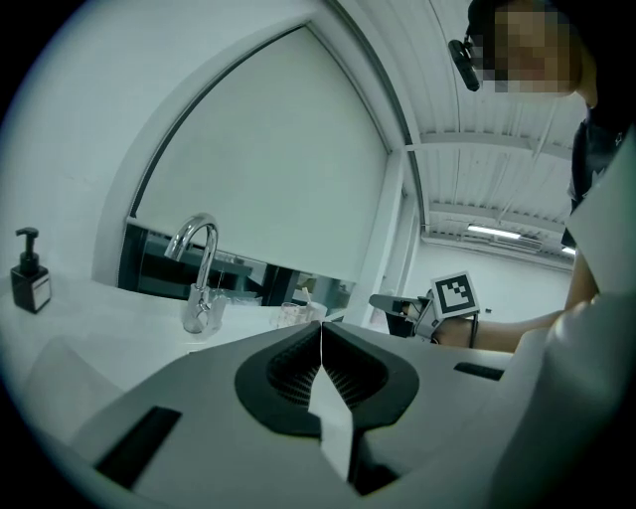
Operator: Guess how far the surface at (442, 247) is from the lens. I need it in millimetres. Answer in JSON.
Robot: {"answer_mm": 3549}
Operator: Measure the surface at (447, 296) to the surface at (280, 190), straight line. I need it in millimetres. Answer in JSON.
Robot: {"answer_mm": 696}
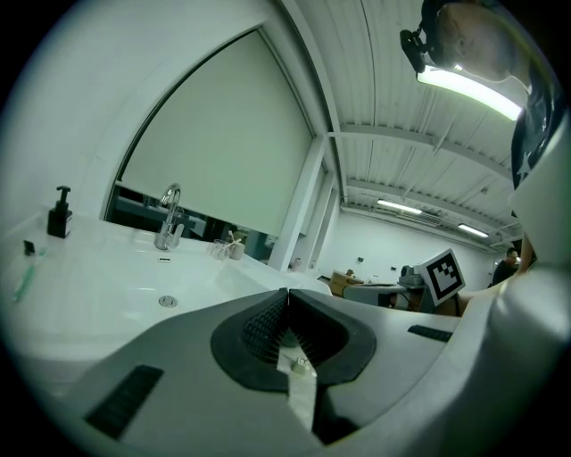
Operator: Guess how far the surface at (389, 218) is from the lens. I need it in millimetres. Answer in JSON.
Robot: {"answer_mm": 3771}
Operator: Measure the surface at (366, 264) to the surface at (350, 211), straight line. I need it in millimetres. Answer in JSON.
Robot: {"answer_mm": 1887}
